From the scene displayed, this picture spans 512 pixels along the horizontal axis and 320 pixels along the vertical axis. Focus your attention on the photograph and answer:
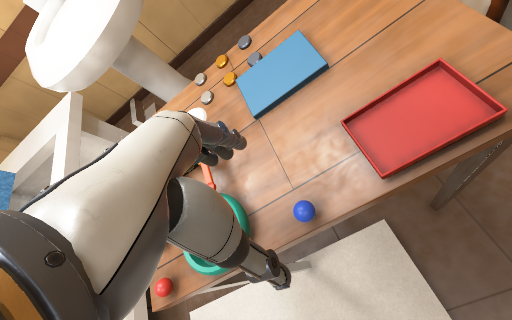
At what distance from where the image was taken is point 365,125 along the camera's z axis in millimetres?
302

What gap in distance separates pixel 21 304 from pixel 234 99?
16.51 inches

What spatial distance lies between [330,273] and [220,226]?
1.018 metres

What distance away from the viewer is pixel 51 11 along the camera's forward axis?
101.7 centimetres

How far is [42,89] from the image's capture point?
1.851 m

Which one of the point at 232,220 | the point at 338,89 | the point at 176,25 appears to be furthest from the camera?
the point at 176,25

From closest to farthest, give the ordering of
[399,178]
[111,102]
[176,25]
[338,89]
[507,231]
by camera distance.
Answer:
[399,178], [338,89], [507,231], [176,25], [111,102]

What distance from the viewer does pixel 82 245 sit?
0.062 metres

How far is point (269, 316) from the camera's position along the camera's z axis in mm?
1030

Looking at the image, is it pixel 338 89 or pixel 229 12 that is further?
pixel 229 12

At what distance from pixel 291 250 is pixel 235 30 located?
1650 mm

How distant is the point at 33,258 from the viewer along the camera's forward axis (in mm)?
51

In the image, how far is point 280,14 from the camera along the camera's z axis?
45.2 centimetres

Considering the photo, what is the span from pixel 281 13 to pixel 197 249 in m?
0.479

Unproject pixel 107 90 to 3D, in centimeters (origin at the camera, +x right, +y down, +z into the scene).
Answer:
(-128.9, -60.3, 204.0)

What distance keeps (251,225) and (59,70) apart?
3.029 feet

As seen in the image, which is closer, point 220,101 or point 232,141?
point 232,141

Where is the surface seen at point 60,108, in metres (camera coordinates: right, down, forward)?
(-1.233, -0.325, 1.483)

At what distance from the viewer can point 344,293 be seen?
0.920m

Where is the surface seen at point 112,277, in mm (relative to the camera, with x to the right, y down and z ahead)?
(-39, 32, 63)

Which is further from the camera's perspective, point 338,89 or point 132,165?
point 338,89

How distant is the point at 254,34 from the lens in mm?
471

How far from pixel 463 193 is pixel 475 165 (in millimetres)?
586
